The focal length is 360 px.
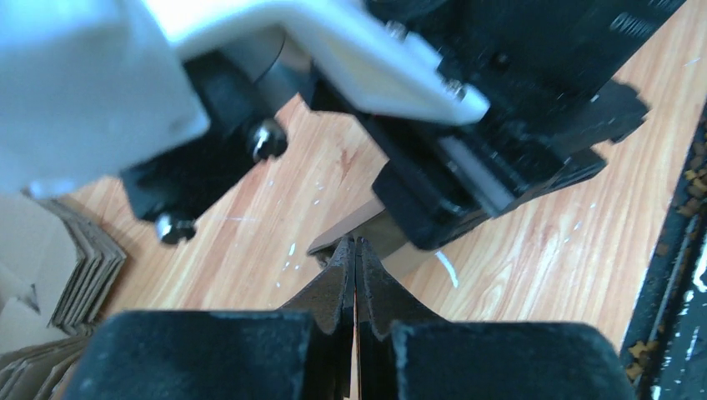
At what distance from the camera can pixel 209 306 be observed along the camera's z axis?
0.26 meters

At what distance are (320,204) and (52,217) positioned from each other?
203mm

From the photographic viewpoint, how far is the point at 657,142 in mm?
229

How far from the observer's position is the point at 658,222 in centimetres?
21.8

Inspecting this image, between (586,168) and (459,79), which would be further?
(586,168)

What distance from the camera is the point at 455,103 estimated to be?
0.07m

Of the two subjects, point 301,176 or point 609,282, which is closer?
point 609,282

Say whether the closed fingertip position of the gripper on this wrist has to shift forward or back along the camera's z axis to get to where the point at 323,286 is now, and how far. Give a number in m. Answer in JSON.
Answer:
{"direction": "back", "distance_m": 0.055}

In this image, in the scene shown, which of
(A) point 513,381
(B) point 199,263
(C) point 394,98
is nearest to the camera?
(A) point 513,381

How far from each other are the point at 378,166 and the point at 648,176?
0.17 metres

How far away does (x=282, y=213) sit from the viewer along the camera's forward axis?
0.27 m

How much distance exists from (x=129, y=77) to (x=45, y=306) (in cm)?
29.3

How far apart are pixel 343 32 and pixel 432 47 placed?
3.9 centimetres

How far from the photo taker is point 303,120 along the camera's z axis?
0.926ft

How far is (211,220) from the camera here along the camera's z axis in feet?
0.91

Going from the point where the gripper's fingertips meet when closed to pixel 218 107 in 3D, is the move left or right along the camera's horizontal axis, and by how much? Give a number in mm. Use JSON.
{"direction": "left", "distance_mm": 18}

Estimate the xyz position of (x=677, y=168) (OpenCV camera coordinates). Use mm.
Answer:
(198, -22, 222)

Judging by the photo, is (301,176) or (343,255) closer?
(343,255)

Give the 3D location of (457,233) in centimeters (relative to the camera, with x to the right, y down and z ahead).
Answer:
(2.3, 0.7, 8.6)

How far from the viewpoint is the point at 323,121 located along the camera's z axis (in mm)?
279

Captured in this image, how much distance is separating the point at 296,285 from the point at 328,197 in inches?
2.63

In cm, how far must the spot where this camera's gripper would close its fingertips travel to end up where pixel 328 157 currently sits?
13.4

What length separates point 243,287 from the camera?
0.26 meters

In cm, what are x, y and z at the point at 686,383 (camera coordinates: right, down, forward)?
(18.1, 10.0, 19.8)

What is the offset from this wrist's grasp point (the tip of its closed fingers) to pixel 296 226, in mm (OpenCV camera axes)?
(-45, -1, 114)

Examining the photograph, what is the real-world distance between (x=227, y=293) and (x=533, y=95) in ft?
0.80

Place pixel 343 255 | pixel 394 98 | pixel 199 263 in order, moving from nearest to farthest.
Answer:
1. pixel 394 98
2. pixel 343 255
3. pixel 199 263
